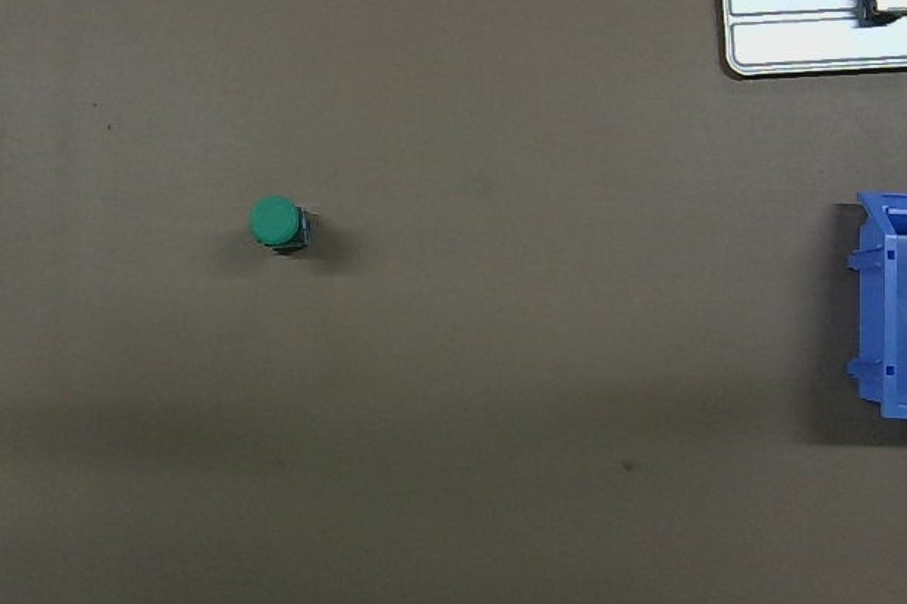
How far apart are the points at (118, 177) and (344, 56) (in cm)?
21.7
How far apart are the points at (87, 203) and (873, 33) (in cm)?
68.5
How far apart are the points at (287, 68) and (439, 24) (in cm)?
13.7
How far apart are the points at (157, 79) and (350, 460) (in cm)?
36.4
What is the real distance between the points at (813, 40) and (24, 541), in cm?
78.0
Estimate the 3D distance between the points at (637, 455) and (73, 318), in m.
0.48
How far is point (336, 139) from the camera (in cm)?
85.9
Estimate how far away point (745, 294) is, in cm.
84.8
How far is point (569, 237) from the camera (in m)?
0.85
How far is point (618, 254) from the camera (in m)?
0.85
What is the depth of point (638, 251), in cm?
85.2
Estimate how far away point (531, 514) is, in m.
0.83
